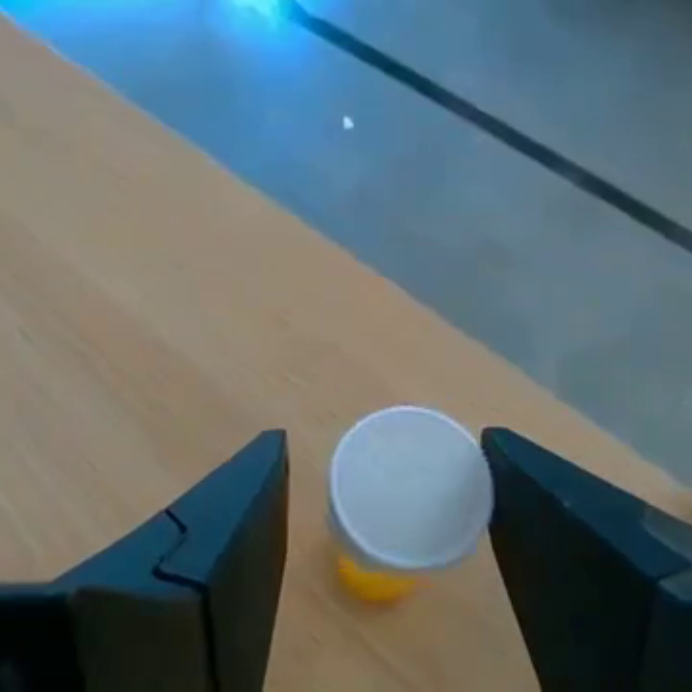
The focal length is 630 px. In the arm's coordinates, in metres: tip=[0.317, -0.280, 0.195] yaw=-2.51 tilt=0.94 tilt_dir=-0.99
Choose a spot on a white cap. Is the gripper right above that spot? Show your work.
White cap: pixel (410, 508)
Going straight down, the gripper lands at: (397, 453)
Gap right in the picture ≈ 0.000 m
Gap up in the picture ≈ -0.014 m
Picture right, in the arm's axes = (cos(yaw), sin(yaw)) = (cos(-2.51), sin(-2.51)) = (-0.807, -0.590)
Picture up, in the arm's axes = (-sin(yaw), cos(yaw)) = (0.590, -0.807)
Move = gap right · picture right + gap up · picture up = 0.000 · (-0.807, -0.590) + (-0.014) · (0.590, -0.807) = (-0.008, 0.011) m
New position = tip + move = (0.317, -0.280) + (-0.008, 0.011) = (0.309, -0.269) m
Length of the move = √((-0.008)² + 0.011²) = 0.014 m
Lined up (within 0.02 m)? 0.014 < 0.02, so yes
